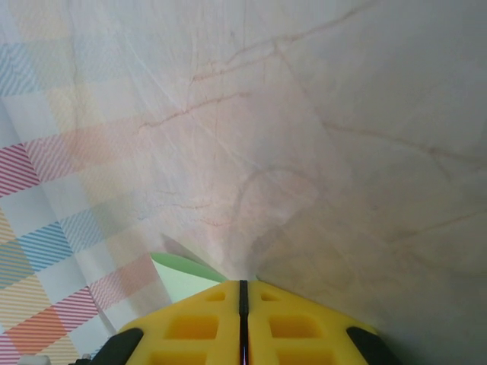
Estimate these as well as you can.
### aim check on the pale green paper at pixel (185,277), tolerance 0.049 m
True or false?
true

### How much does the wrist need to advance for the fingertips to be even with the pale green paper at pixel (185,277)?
roughly 2.6 cm

